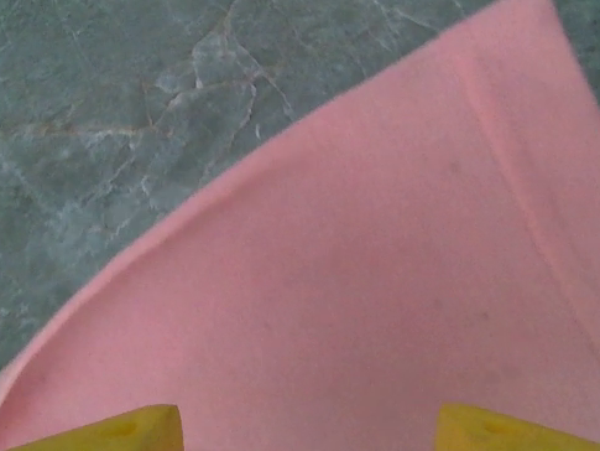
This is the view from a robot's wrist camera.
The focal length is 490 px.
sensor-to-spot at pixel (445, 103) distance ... 0.112 metres
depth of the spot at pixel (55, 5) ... 0.135 metres
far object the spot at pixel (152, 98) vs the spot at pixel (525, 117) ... the spot at pixel (152, 98)
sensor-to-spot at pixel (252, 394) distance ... 0.126 metres
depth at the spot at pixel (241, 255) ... 0.126 metres
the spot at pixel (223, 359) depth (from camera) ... 0.128 metres
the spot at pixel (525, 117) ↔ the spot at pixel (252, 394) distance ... 0.095 metres
